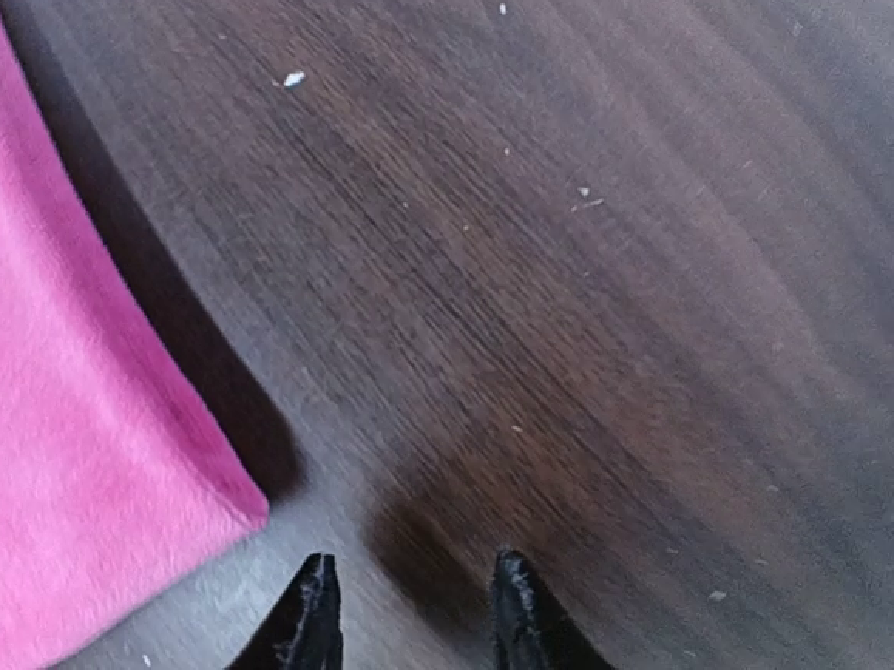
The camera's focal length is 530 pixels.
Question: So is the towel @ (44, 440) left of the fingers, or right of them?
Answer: Left.

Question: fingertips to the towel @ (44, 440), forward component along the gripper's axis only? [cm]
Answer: 1.5 centimeters.

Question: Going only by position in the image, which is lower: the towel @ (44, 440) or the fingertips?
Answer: The fingertips.

